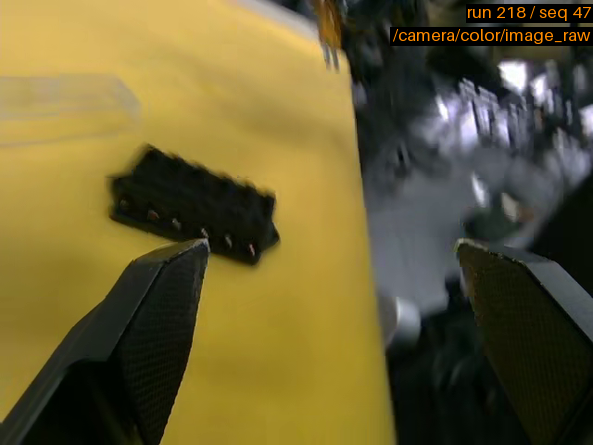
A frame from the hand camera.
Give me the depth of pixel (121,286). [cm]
roughly 6.9 cm

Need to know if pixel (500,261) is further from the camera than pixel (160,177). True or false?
false

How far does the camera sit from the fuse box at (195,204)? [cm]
roughly 20.7 cm

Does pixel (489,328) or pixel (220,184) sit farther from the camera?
pixel (220,184)

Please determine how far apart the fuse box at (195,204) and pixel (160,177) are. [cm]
roughly 2.7 cm

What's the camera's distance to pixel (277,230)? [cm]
roughly 24.7 cm

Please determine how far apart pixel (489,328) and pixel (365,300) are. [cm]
roughly 15.5 cm

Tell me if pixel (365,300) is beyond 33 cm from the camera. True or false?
false

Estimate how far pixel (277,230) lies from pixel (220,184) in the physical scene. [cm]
roughly 4.9 cm

